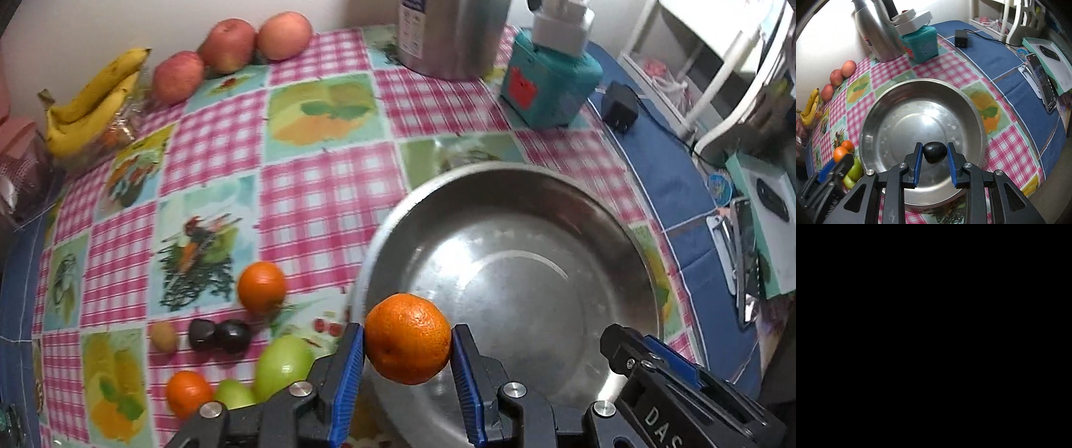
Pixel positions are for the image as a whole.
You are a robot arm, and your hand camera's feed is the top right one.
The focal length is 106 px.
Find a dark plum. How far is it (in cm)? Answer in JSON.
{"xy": [935, 152], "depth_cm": 11.2}
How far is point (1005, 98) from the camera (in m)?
0.19
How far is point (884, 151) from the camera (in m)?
0.20
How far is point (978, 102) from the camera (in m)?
0.20
